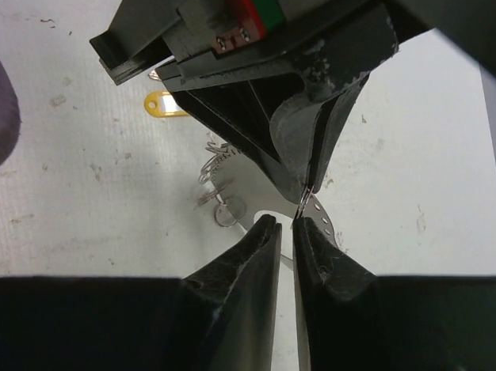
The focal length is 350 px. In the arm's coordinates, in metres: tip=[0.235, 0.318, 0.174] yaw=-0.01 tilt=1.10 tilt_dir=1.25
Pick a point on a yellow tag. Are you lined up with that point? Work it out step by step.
Yellow tag: at (160, 105)
Where the gripper would land if lowered straight down: (185, 225)
Error right in the picture: about -0.026 m
Error up in the picture: about 0.104 m
Picture right, in the arm's axes = (cos(yaw), sin(yaw)) = (cos(-0.01), sin(-0.01)) = (1.000, -0.010)
Picture up, in the arm's axes = (-sin(yaw), cos(yaw)) = (0.010, 1.000)
Move = error right * picture right + error up * picture up = -0.026 * (1.000, -0.010) + 0.104 * (0.010, 1.000) = (-0.025, 0.104) m
New position = tip + move = (0.235, 0.318) + (-0.025, 0.104) = (0.210, 0.422) m
Distance to move = sqrt((-0.025)^2 + 0.104^2) = 0.107 m
Lined up (within 0.02 m)? 0.107 >= 0.02, so no
